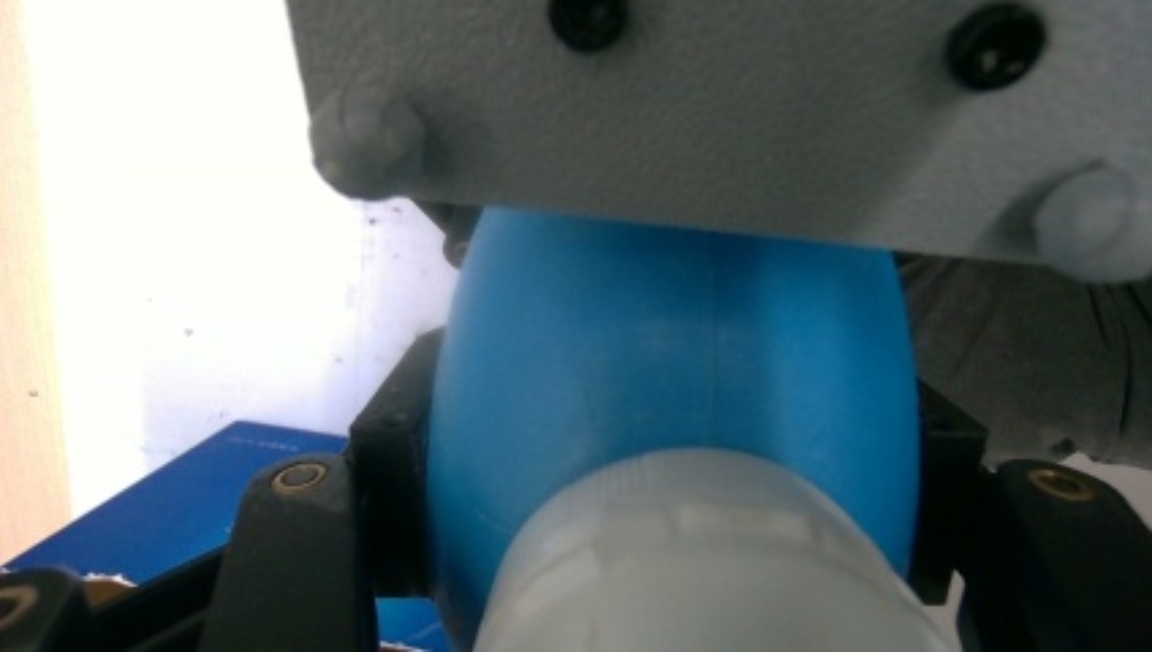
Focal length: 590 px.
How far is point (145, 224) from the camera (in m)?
0.369
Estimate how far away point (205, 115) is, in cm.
34.8
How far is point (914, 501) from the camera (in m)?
0.072
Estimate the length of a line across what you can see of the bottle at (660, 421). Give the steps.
True span ~ 6.0 cm
Edges: (433, 421), (916, 421)
Span in pixels = 916 - 433 = 483 px
